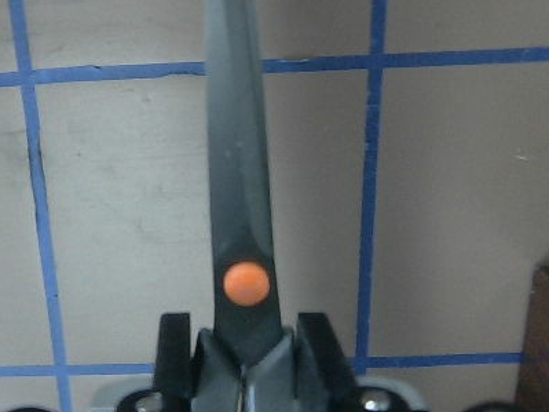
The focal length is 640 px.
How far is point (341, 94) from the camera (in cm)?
44.3
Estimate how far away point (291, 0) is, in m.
0.426
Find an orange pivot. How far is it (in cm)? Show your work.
Location: (246, 279)
Endpoints: (223, 283), (268, 283)
Size in the image = 268 - 223 = 45 px
True size ≈ 1.0 cm
Distance from the camera = focal length × true size / size in the image = 640 × 1.0 / 45 = 14.2 cm
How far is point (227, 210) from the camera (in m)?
0.141
